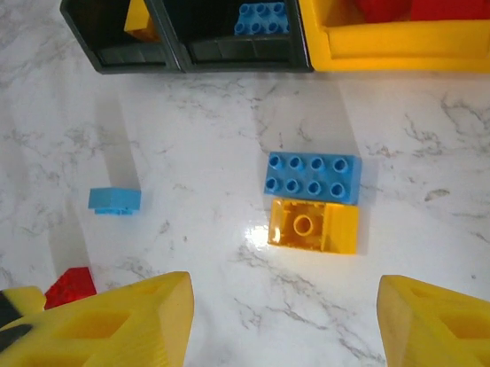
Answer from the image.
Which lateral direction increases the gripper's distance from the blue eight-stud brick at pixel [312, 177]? left
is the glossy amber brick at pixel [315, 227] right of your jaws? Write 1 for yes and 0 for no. 1
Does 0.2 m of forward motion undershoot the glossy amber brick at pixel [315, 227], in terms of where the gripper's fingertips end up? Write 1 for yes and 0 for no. 0
